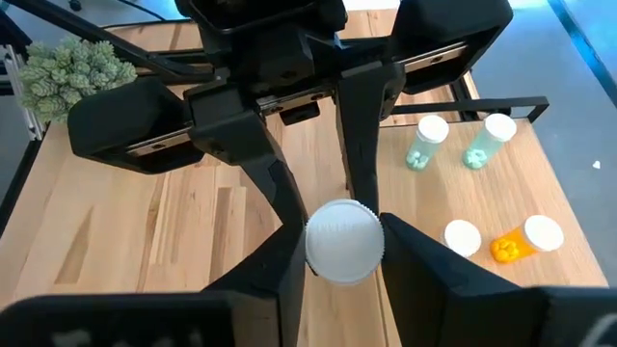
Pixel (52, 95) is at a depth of 44 centimeters.
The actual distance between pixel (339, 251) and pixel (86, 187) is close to 54 centimeters.
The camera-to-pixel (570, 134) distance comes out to 153 centimeters.
